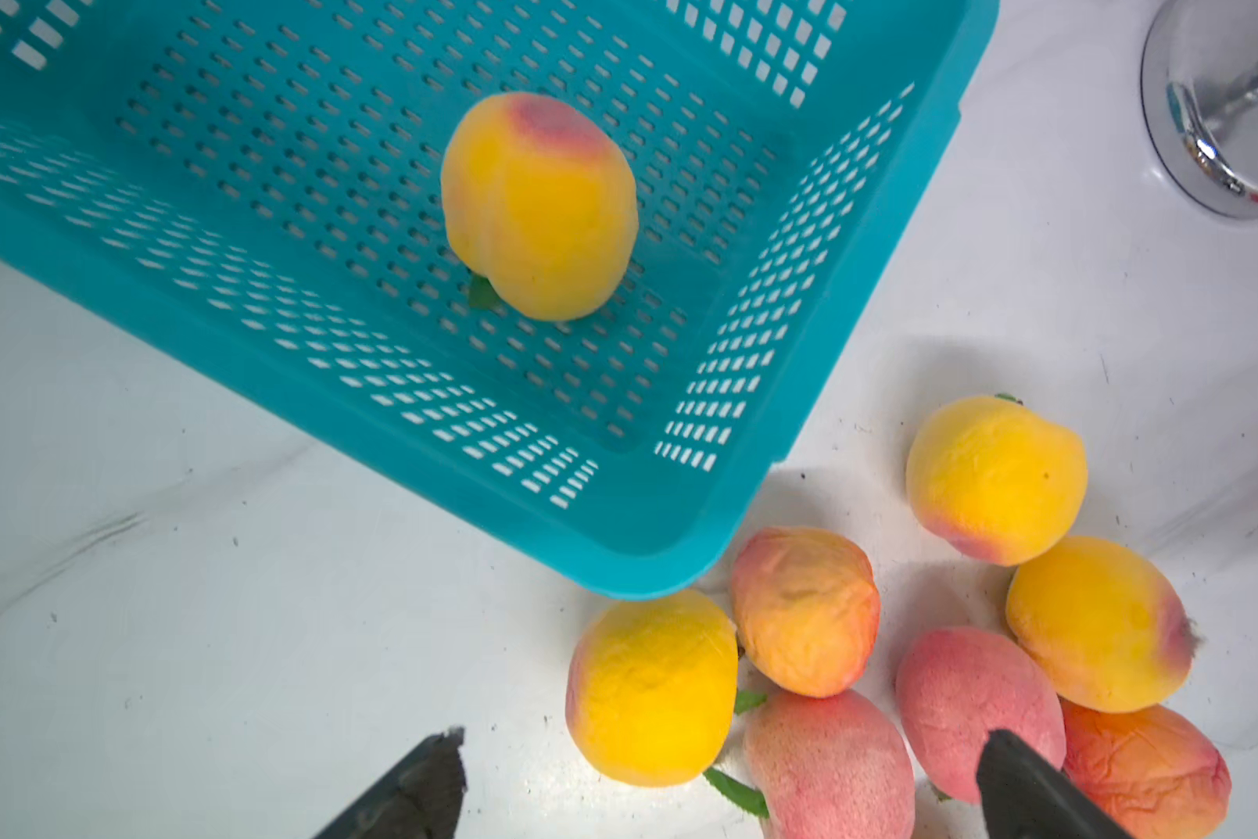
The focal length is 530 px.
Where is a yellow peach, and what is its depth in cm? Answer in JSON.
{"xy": [538, 181], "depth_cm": 18.9}
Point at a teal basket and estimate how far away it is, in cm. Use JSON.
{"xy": [189, 145], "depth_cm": 23.0}
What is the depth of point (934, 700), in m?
0.247
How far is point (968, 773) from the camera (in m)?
0.237
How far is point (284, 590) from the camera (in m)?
0.238
